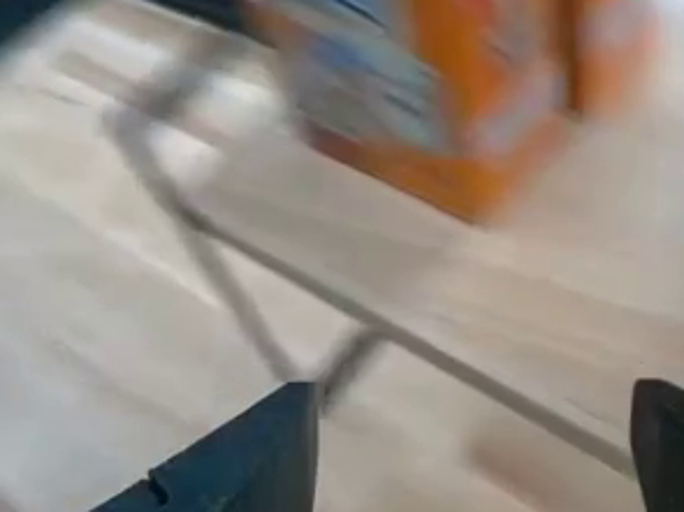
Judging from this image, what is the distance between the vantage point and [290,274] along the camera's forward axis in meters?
0.224

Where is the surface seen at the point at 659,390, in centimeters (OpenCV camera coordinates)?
(4.3, 1.8, 9.7)

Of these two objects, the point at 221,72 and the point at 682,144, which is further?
the point at 221,72

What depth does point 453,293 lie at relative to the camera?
0.650 ft

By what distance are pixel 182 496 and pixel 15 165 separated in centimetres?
52.3

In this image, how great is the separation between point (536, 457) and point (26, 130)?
1.430ft

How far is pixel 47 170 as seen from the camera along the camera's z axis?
20.86 inches

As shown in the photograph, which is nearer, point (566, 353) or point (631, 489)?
point (566, 353)

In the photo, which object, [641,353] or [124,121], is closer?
[641,353]

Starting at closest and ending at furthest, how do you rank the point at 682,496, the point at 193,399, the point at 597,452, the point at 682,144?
the point at 682,496
the point at 597,452
the point at 682,144
the point at 193,399

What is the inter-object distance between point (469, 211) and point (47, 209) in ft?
1.219

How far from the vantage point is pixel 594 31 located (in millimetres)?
204

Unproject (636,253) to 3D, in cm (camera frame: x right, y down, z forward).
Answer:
(7.7, -0.1, 19.0)

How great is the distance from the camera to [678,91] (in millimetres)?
221

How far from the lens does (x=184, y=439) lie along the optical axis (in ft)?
1.205

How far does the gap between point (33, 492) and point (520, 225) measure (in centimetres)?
28.5

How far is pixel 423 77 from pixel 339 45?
0.027 m

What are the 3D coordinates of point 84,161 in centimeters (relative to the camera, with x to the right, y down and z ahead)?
(-17.2, -6.4, 52.7)

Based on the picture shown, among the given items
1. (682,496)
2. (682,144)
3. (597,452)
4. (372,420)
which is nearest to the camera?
(682,496)

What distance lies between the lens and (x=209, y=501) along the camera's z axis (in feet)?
0.231

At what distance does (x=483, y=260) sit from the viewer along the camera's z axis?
7.94 inches

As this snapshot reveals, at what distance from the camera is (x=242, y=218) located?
0.778ft
